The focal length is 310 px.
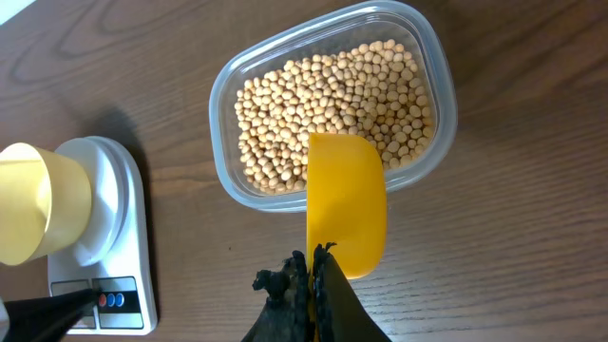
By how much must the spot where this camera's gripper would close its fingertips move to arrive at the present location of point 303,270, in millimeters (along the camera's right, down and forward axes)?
(1, -6, -6)

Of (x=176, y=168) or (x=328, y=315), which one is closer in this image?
(x=328, y=315)

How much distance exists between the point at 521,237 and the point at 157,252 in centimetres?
33.4

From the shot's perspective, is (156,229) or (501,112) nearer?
(501,112)

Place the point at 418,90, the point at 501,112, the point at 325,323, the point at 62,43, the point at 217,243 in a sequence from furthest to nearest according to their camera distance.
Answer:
the point at 62,43
the point at 217,243
the point at 501,112
the point at 418,90
the point at 325,323

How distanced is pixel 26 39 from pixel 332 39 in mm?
520

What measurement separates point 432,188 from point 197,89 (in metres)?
0.254

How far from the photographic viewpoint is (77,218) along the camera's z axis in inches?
11.88

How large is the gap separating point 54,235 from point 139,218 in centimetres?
7.2

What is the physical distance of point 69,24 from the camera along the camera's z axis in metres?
0.429

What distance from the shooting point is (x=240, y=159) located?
0.758 ft

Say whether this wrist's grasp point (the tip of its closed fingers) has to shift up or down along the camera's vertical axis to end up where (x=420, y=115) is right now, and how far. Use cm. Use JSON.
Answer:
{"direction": "up", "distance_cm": 6.9}

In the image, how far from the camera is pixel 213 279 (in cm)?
30.3

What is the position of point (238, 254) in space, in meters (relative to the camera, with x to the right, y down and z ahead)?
(-0.059, 0.081, 0.294)

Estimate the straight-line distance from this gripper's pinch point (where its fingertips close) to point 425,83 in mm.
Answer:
153

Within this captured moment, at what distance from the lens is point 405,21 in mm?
187

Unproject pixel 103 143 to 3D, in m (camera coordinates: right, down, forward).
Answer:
(-0.219, -0.028, 0.338)

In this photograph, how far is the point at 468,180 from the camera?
0.225 metres

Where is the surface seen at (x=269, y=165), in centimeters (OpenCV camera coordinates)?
(-2.3, -0.3, 22.3)

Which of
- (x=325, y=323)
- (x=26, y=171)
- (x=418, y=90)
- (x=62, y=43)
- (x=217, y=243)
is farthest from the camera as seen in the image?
(x=62, y=43)

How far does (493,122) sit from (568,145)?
0.047 meters

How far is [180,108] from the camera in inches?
13.34

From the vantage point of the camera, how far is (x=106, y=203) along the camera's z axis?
1.033 feet

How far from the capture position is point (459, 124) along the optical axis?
0.230 metres

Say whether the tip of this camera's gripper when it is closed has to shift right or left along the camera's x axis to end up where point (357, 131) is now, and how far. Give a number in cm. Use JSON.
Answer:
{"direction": "right", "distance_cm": 3.8}

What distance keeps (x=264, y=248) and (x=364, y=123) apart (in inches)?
5.92

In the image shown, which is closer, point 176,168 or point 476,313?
point 476,313
